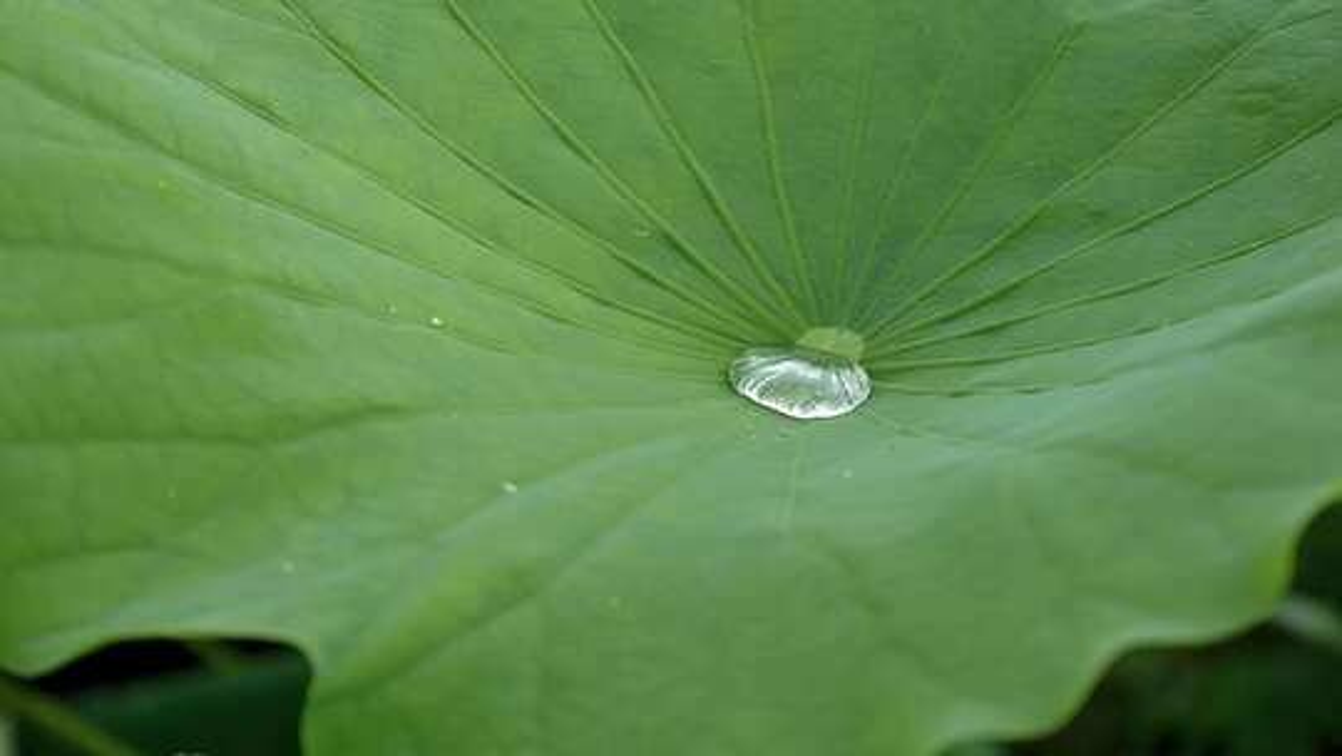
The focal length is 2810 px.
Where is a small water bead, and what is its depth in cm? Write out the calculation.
Pixel: (806, 376)
Opposite edges: (729, 379), (866, 371)
Apparent span = √((866 − 729)² + (379 − 371)²) = 137 px
Real span ≈ 3.9 cm
Depth = focal length × real span / apparent span = 2810 × 3.9 / 137 = 80.0 cm
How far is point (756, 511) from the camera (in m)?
0.706
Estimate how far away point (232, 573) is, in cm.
69.7
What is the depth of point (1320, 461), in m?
0.667
